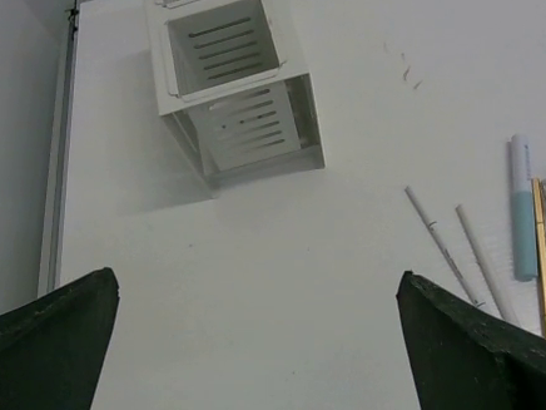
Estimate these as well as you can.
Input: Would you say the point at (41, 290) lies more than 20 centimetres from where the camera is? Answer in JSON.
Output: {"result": true}
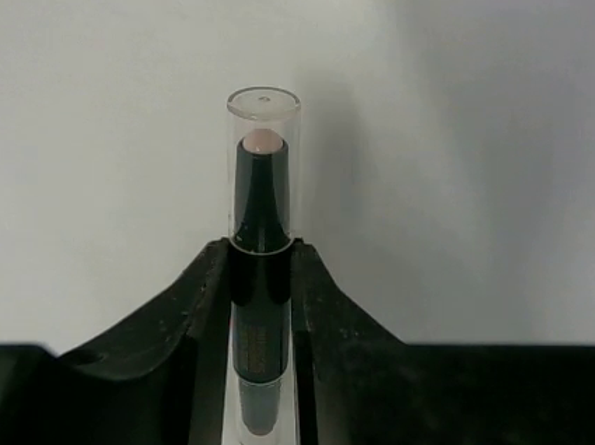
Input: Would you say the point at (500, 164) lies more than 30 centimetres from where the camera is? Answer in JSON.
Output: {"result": false}
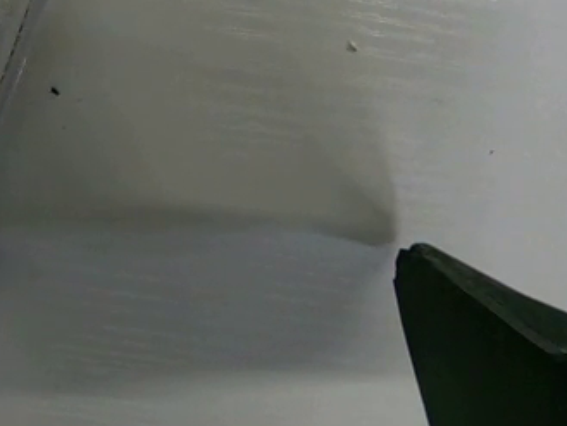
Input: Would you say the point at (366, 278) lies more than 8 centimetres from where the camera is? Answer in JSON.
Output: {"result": true}
